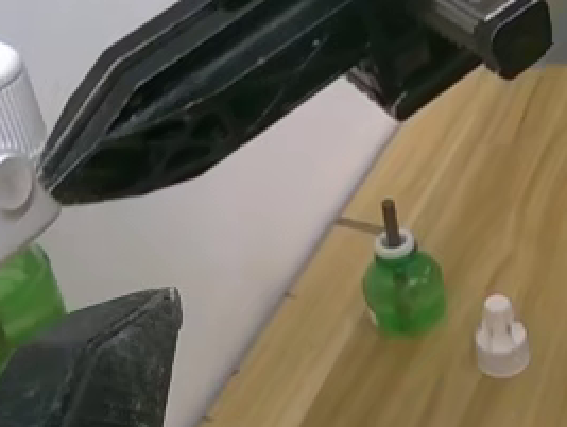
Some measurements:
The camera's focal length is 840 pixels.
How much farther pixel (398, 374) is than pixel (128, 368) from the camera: 356 mm.
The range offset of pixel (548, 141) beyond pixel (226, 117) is 409 mm.
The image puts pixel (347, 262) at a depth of 533 mm.
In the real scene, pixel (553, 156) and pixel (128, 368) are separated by 527 mm, point to point.
